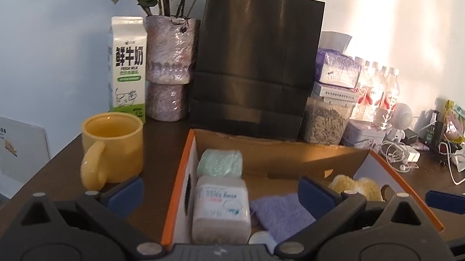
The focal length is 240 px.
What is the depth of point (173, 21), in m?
0.457
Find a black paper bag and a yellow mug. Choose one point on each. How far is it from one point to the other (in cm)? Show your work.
Black paper bag: at (257, 45), depth ≈ 48.8 cm
Yellow mug: at (101, 165), depth ≈ 28.5 cm
Gap across the image ≈ 31.7 cm
Depth gap = 48.8 − 28.5 = 20.3 cm
Distance = √(gap across the image² + depth gap²) = √(31.7² + 20.3²) = 37.6 cm
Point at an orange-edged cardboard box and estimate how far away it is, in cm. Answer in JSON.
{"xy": [274, 166], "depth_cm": 38.7}
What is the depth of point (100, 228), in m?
0.068
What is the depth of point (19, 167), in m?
0.773
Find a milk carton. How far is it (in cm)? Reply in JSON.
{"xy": [128, 39], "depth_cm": 43.2}
